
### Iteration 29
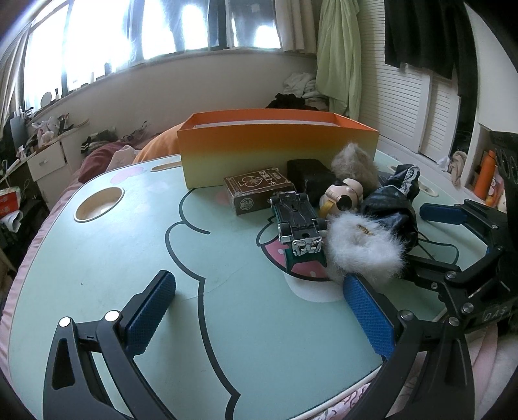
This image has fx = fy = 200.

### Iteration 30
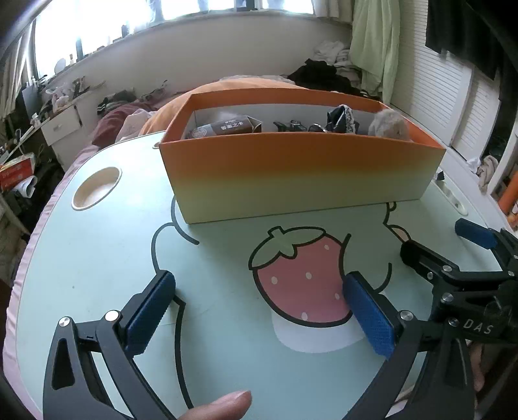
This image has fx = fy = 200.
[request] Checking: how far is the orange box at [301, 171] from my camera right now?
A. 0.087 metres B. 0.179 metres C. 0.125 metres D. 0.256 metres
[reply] C
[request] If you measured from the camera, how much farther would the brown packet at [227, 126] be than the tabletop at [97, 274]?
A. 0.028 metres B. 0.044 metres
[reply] B
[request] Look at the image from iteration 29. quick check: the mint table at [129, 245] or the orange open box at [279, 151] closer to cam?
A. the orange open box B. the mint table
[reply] B
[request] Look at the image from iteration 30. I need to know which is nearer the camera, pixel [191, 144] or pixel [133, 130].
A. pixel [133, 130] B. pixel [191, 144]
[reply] B
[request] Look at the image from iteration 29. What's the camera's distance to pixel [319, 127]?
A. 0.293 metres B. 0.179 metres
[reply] B
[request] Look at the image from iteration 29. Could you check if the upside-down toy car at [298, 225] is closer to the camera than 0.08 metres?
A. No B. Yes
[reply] A
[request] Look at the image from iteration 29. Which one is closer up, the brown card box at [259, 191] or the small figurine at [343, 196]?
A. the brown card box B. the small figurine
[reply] B
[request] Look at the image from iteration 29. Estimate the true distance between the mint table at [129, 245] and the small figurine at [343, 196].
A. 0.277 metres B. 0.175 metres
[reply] B
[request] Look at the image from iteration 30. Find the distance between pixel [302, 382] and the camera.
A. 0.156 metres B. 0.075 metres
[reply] B
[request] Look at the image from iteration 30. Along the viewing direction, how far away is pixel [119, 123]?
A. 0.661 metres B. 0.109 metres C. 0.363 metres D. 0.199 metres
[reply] A
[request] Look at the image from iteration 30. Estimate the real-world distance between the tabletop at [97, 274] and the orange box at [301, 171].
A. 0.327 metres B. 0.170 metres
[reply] B
